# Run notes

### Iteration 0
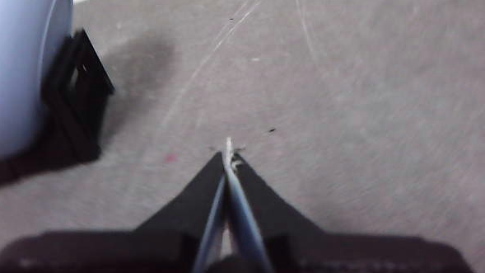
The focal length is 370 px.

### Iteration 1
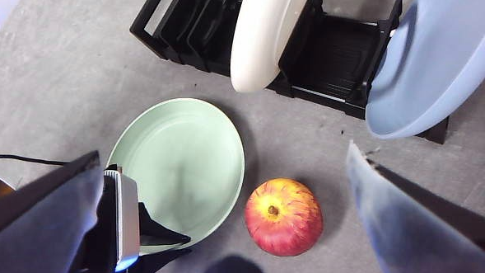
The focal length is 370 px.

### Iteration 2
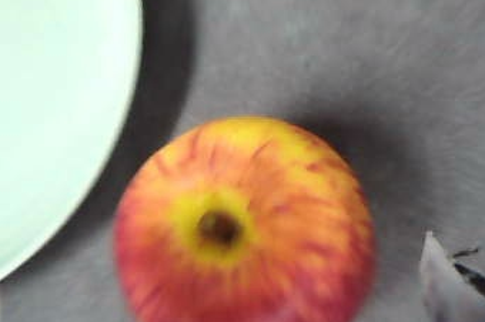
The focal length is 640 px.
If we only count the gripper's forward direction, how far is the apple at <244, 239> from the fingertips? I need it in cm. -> About 2.9 centimetres.
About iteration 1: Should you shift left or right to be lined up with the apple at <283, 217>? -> Right.
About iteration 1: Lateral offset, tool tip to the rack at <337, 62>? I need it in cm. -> 13.2 centimetres to the right.
